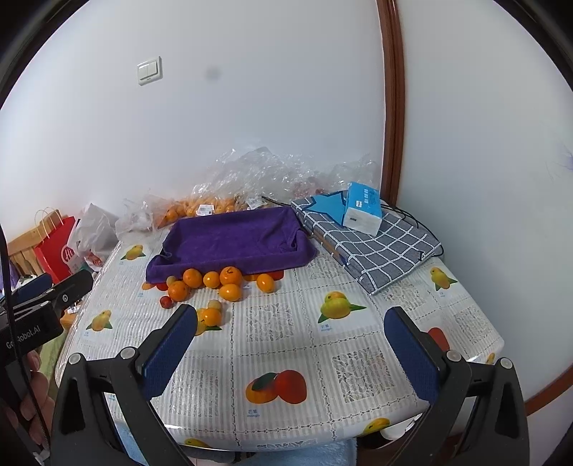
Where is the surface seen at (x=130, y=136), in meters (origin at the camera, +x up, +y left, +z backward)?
(0.370, 0.553, -0.542)

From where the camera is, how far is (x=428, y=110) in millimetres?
471

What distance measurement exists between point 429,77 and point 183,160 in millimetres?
822

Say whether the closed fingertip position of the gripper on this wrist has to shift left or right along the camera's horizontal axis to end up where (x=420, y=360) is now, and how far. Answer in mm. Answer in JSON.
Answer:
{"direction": "right", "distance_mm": 51}

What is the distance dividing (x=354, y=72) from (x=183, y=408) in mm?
932

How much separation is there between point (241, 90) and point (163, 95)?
0.852ft

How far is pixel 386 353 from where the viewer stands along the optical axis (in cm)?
28.0

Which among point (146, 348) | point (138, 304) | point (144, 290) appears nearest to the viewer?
point (146, 348)

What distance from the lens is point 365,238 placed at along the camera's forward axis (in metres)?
0.498

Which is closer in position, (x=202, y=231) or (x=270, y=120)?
(x=202, y=231)

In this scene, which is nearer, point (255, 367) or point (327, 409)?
point (327, 409)

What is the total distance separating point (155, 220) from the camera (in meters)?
0.565

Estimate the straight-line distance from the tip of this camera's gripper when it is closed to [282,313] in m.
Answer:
0.246

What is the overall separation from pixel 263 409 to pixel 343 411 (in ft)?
0.339

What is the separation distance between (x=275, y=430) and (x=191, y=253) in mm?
426

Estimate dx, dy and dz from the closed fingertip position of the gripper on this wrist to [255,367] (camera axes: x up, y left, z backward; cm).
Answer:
(-14.3, 5.2, -15.0)

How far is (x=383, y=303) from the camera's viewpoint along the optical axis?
358mm

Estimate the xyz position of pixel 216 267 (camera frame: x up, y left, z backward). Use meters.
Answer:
(-0.049, 0.148, -0.422)

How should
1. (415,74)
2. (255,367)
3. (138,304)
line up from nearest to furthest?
(255,367) → (138,304) → (415,74)

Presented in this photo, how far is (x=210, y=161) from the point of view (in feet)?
2.160

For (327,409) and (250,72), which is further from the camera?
(250,72)

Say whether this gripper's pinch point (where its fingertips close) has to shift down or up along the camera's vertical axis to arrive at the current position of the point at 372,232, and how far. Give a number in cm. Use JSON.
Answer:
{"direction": "up", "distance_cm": 6.4}

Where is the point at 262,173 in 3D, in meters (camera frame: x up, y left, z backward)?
(0.223, 0.091, -0.673)

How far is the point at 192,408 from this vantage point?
8.58 inches

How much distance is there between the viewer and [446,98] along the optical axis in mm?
382

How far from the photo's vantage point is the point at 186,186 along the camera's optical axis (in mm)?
680

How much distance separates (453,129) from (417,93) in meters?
0.191
